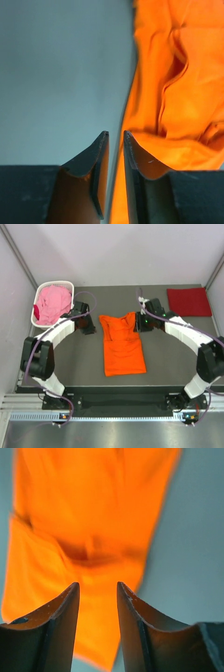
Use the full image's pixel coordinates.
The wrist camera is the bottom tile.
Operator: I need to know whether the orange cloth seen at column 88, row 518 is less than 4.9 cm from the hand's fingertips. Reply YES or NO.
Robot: NO.
